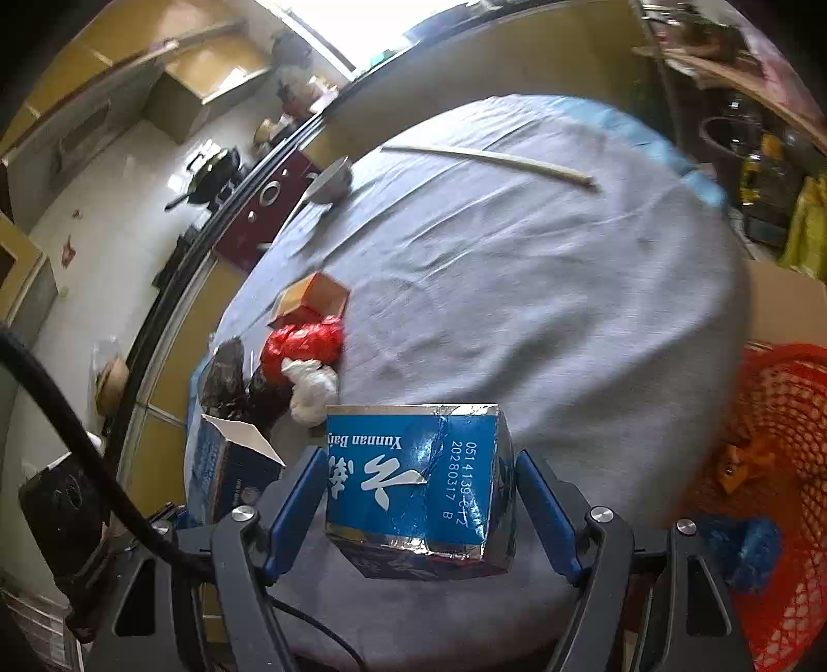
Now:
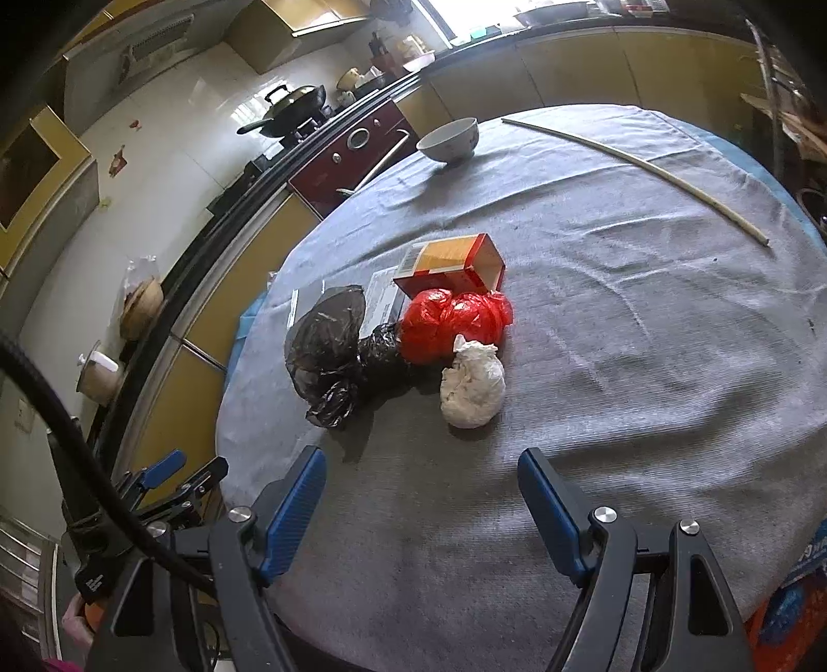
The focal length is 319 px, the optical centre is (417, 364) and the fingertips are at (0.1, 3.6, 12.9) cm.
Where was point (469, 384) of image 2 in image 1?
[299, 393]
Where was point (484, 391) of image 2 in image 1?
[306, 395]
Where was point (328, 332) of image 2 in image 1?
[223, 375]
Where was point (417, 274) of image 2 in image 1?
[278, 317]
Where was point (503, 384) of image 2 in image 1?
[331, 388]
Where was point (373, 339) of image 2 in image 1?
[256, 374]
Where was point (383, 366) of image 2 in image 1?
[261, 394]
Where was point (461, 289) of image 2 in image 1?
[303, 321]
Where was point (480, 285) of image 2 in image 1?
[318, 315]
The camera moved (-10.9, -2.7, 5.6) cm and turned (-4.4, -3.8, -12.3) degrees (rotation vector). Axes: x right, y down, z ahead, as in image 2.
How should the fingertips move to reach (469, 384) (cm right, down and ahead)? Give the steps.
In image 1: (299, 393)
Lens distortion: small
Without the rotation = (299, 393) rotated by (4.4, 3.8, 12.3) degrees = (322, 345)
Shift in x = 322 - 469 = -147 px
Pixels from centre = 322 - 417 = -95 px
Depth = (focal length · move right - pixels from centre · move ahead) / shift = (319 · (-10.9) - (-95) · 5.6) / (-147) = (-3477.1 - (-532)) / (-147) = -2945.1 / (-147) = 20.0 cm
Right of the camera = (x - centre x) · depth / focal length = (469 - 417) · 20.0 / 319 = 3.3 cm
Down from the camera = (y - centre y) · depth / focal length = (384 - 364) · 20.0 / 319 = 1.3 cm
From the fingertips = (right, down, depth) - fingertips = (3.3, 1.3, 20.0) - (0.1, 3.6, 12.9) = (3.2, -2.3, 7.1) cm
Would the fingertips close on that exact spot? no
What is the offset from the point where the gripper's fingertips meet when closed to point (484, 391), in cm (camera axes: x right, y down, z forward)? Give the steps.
In image 1: (306, 395)
Lens distortion: small
Without the rotation = (306, 395) rotated by (4.4, 3.8, 12.3) degrees = (328, 349)
Shift in x = 328 - 484 = -156 px
Pixels from centre = 328 - 417 = -89 px
Depth = (focal length · move right - pixels from centre · move ahead) / shift = (319 · (-10.9) - (-89) · 5.6) / (-156) = (-3477.1 - (-498.4)) / (-156) = -2978.7 / (-156) = 19.1 cm
Right of the camera = (x - centre x) · depth / focal length = (484 - 417) · 19.1 / 319 = 4.0 cm
Down from the camera = (y - centre y) · depth / focal length = (391 - 364) · 19.1 / 319 = 1.6 cm
From the fingertips = (right, down, depth) - fingertips = (4.0, 1.6, 19.1) - (0.1, 3.6, 12.9) = (3.9, -2.0, 6.2) cm
Would the fingertips close on that exact spot? no
